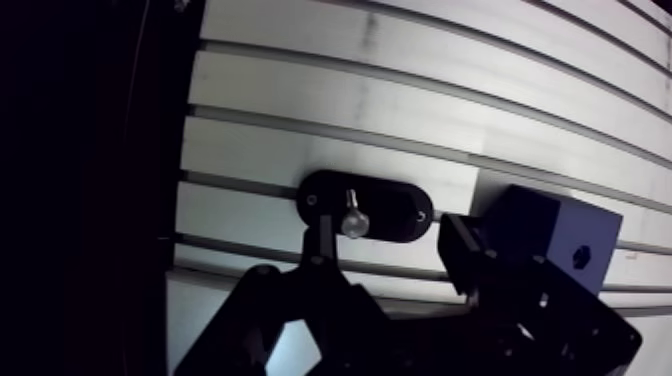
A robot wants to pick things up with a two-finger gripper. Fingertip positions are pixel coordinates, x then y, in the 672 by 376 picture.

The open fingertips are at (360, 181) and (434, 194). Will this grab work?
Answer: No

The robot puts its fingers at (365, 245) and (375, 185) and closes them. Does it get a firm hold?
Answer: Yes

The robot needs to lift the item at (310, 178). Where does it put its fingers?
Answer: [[344, 258], [361, 170]]

